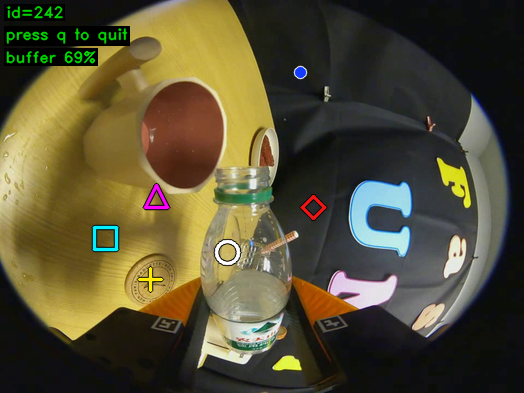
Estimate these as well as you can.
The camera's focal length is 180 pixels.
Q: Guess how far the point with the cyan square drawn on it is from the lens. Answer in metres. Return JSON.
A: {"estimate_m": 0.132}
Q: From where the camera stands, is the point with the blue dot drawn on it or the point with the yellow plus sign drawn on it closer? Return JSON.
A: {"estimate": "point with the yellow plus sign drawn on it"}
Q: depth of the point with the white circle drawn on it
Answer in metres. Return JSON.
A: {"estimate_m": 0.096}
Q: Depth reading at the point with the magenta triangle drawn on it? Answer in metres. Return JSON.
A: {"estimate_m": 0.212}
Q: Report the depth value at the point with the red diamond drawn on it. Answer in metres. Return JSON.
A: {"estimate_m": 0.663}
